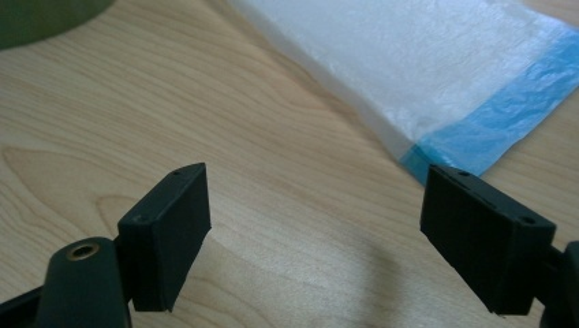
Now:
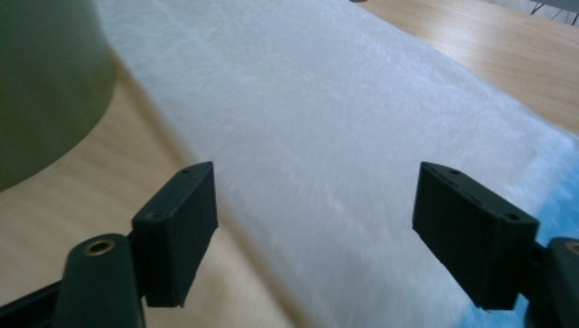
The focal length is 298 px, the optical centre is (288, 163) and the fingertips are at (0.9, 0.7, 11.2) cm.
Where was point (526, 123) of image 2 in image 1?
[528, 16]
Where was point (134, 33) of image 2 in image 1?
out of view
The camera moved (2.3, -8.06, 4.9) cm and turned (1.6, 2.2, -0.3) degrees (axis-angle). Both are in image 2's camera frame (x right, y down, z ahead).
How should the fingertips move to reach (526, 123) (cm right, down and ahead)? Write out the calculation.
Match in image 1: (528, 16)
Lens distortion: small
Corrected for the turn = (528, 16) rotated by (-1.6, -2.2, 0.3) degrees = (507, 31)
Parallax in y = 31 − 123 = -92 px
Pixels from centre = 31 − 163 = -132 px
Depth = (focal length × move down − pixels from centre × move ahead) / parallax = (298 × (-8.06) − (-132) × 4.9) / (-92) = (-2401.88 − (-646.8)) / (-92) = -1755.08 / (-92) = 19.1 cm
Right of the camera = (x − centre x) × depth / focal length = (526 − 288) × 19.1 / 298 = 15.3 cm
Down from the camera = (y − centre y) × depth / focal length = (123 − 163) × 19.1 / 298 = -2.6 cm
From the fingertips = (right, down, depth) − fingertips = (15.3, -2.6, 19.1) − (0.9, 0.7, 11.2) = (14.4, -3.3, 7.9) cm
Between the fingers? no
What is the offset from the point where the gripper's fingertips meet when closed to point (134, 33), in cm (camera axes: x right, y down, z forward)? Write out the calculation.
Match in image 1: out of view, so can't triangulate
Depth by eye ≈ 22.6 cm
Right of the camera ≈ -11.8 cm
Down from the camera ≈ -10.0 cm
From the fingertips = (right, down, depth) − fingertips = (-11.8, -10.0, 22.6) − (0.9, 0.7, 11.2) = (-12.7, -10.7, 11.4) cm
Between the fingers? no
